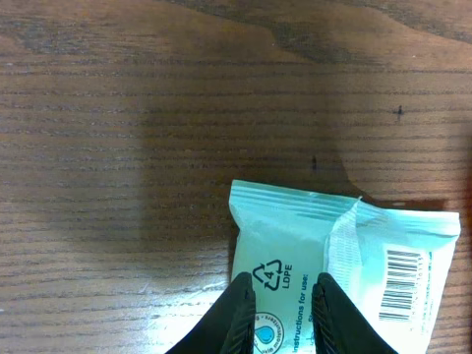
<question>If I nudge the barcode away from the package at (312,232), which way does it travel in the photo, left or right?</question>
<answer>right</answer>
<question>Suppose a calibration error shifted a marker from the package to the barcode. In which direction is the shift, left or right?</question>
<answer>right</answer>
